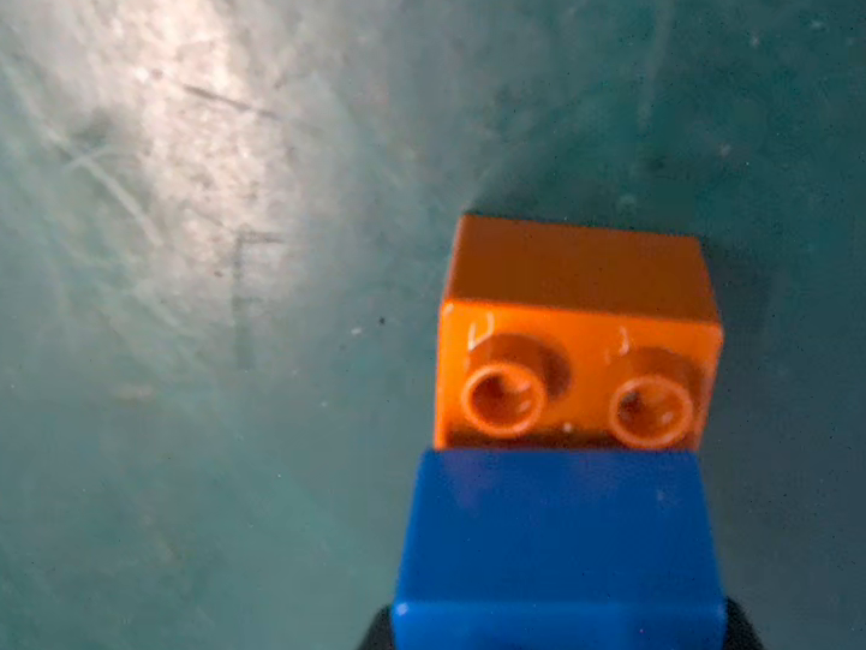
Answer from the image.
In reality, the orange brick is 31 mm wide.
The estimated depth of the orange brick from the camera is 88 mm.
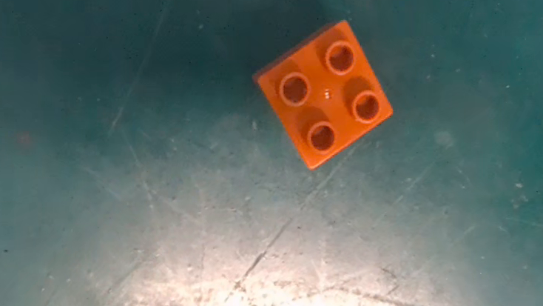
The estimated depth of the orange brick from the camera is 150 mm.
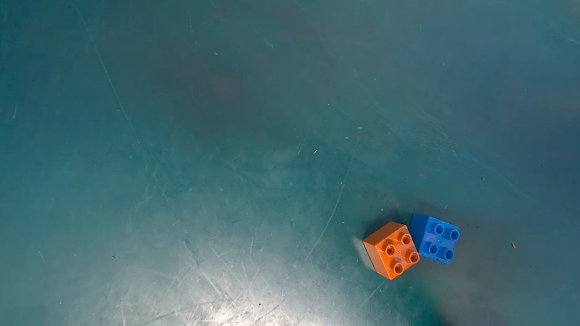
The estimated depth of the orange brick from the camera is 219 mm.
